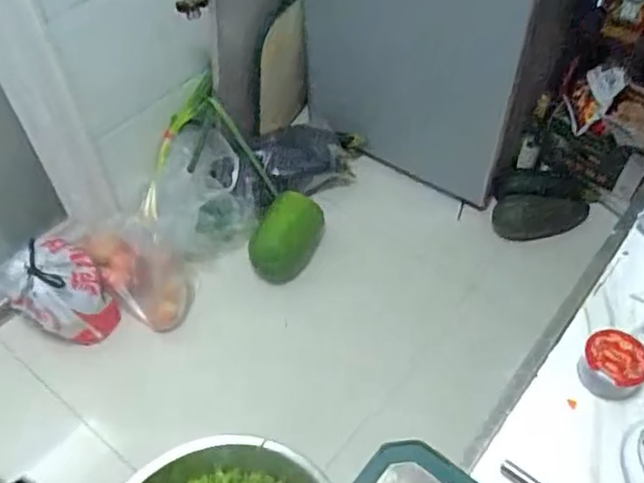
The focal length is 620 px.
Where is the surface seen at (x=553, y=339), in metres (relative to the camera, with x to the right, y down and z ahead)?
(0.210, 0.089, 0.560)

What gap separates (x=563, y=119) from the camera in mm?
1614

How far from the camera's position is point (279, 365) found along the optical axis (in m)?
1.473

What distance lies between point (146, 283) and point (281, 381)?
0.390 m

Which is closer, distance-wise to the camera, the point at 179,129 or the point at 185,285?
the point at 185,285

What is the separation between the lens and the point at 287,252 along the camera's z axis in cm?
150.8

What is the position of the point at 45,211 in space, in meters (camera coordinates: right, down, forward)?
(-0.620, -0.068, 1.412)

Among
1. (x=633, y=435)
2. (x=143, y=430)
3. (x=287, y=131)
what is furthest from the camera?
(x=287, y=131)

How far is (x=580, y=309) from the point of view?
57.8 centimetres

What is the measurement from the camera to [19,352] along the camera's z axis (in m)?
1.394

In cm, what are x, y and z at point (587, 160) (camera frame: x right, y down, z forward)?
(71.2, -21.7, 164.8)

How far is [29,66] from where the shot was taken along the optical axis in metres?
1.293

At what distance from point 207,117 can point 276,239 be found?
36.8 centimetres

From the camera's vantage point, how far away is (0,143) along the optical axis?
1264 millimetres

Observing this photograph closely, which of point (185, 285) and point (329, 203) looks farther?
point (329, 203)

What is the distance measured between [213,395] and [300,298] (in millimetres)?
310

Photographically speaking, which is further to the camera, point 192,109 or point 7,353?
point 192,109

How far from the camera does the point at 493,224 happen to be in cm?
172.9

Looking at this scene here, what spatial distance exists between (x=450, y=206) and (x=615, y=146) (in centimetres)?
45.8

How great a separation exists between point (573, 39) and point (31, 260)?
139.1 centimetres

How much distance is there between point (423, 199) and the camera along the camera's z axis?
1800 mm

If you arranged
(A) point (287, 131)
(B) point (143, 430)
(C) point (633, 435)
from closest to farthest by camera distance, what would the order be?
(C) point (633, 435), (B) point (143, 430), (A) point (287, 131)

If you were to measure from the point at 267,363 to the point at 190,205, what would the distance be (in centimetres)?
41.8
